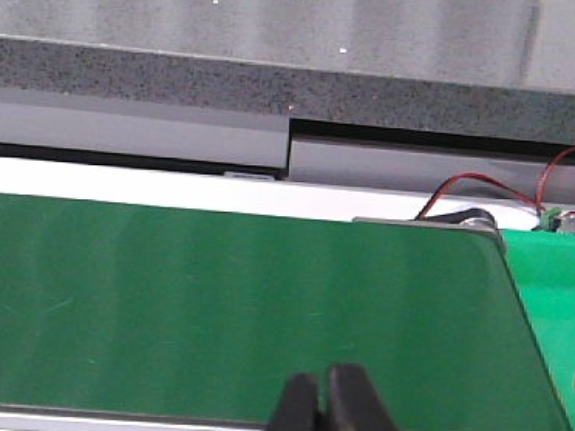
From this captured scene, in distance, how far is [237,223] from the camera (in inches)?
14.98

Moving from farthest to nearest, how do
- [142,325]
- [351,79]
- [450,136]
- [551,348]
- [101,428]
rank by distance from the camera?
[450,136] → [351,79] → [551,348] → [142,325] → [101,428]

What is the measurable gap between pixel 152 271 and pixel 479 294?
14.7 centimetres

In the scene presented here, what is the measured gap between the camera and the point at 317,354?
296mm

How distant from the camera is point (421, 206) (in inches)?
20.80

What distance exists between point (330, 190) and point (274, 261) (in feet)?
0.650

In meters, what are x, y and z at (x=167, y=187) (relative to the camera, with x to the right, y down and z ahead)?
(-0.084, -0.019, 0.535)

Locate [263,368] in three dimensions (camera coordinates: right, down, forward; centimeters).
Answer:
(-0.9, 5.8, 28.8)

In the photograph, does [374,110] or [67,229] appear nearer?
[67,229]

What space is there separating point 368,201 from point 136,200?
16.0cm

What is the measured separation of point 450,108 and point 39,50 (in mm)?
273

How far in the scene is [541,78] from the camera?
51.0 cm

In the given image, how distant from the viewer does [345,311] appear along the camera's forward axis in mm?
322

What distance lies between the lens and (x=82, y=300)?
0.321 meters

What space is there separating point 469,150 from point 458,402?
29.2cm

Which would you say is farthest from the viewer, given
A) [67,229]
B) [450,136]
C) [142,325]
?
[450,136]

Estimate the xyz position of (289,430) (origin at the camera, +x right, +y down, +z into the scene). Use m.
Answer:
(0.000, 0.026, 0.093)

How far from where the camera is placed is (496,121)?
501mm

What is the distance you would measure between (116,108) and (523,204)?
0.296 m

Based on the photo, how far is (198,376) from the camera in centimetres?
28.3

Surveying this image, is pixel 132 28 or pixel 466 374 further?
pixel 132 28

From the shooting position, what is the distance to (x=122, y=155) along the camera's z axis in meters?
0.561

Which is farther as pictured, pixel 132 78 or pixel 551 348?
pixel 132 78
